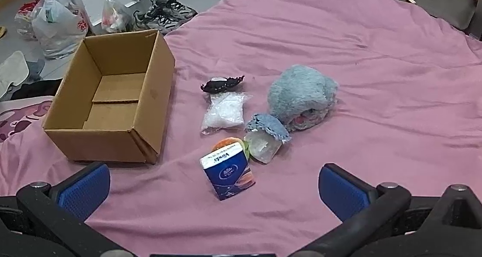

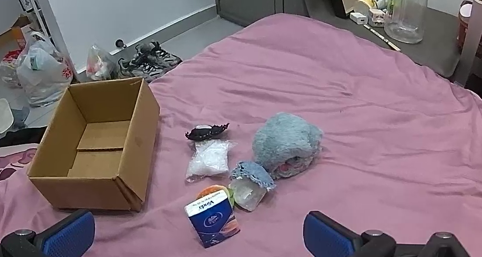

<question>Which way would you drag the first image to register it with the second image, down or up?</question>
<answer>Down</answer>
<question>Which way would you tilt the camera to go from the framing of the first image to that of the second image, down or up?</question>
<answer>Up</answer>
